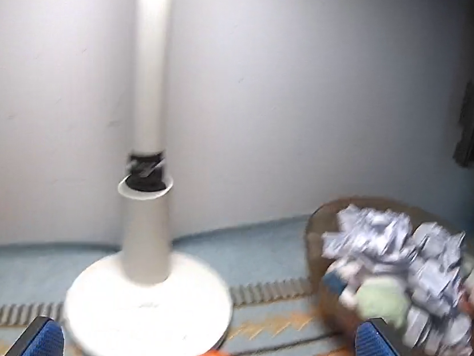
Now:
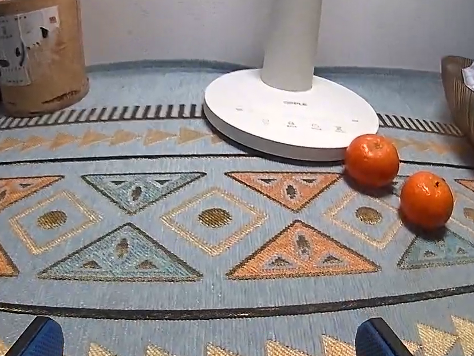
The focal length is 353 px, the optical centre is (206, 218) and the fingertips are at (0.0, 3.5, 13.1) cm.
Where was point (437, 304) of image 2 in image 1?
out of view
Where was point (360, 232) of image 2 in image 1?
out of view
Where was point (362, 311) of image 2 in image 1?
out of view
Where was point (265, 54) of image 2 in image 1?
[122, 248]
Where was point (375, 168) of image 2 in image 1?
out of view
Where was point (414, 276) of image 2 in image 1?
out of view
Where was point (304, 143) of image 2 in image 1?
[151, 355]
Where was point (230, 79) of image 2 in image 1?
[89, 281]
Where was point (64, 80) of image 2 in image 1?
out of view
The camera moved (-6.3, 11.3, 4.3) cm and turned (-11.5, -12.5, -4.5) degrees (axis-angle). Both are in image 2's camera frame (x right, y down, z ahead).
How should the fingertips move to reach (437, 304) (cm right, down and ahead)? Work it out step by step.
Match in image 1: out of view, so can't triangulate
Depth: about 16.0 cm
Right of the camera: about 12.8 cm
Down from the camera: about 4.7 cm
From the fingertips = (right, down, depth) - fingertips = (12.8, 4.7, 16.0) - (0.0, 3.5, 13.1) = (12.8, 1.2, 2.9) cm
Would closing now pinch that exact spot? no
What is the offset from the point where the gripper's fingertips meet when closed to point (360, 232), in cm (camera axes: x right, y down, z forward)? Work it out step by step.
Match in image 1: out of view, so can't triangulate
Depth: about 20.0 cm
Right of the camera: about 9.4 cm
Down from the camera: about 0.8 cm
From the fingertips = (right, down, depth) - fingertips = (9.4, 0.8, 20.0) - (0.0, 3.5, 13.1) = (9.4, -2.7, 6.9) cm
Would closing now pinch that exact spot? no
